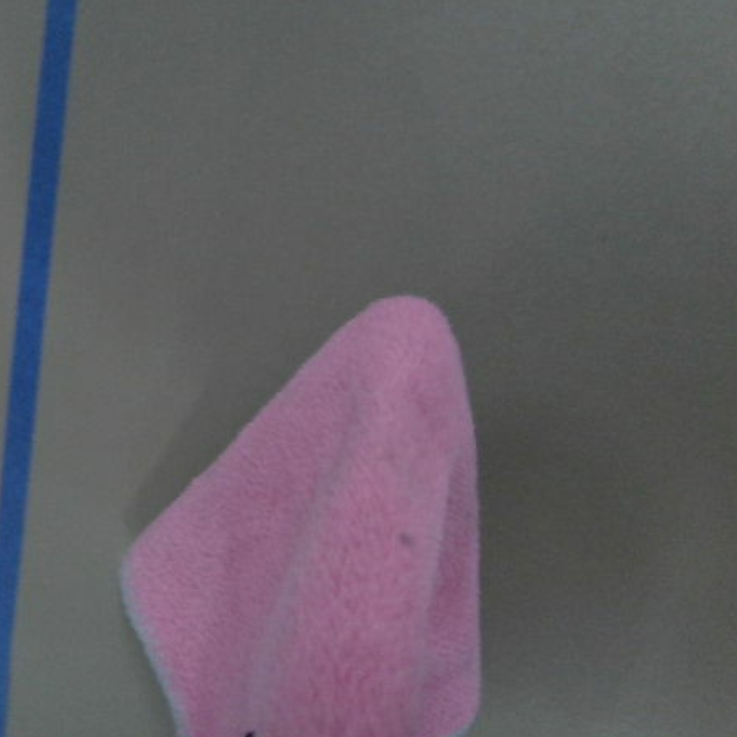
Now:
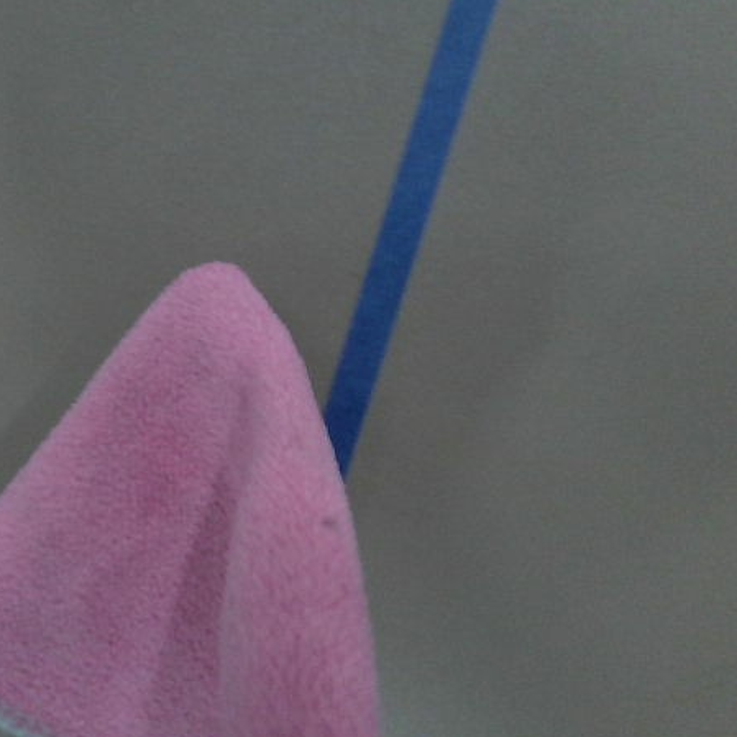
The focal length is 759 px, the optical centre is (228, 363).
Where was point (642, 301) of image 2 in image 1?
out of view
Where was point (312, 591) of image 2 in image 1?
moved
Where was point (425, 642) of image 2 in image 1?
out of view
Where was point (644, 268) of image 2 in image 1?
out of view
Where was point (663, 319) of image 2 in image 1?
out of view
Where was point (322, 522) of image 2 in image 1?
moved
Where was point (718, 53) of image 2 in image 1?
out of view
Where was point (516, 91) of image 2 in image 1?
out of view
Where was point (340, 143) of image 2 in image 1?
out of view
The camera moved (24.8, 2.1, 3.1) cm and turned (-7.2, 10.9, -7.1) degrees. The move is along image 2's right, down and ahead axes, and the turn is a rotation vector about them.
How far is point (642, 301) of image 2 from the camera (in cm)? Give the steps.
In image 1: out of view, so can't triangulate
Estimated depth ≈ 17.6 cm
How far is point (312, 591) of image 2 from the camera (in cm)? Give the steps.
In image 1: it moved, so can't triangulate
Estimated depth ≈ 15.5 cm
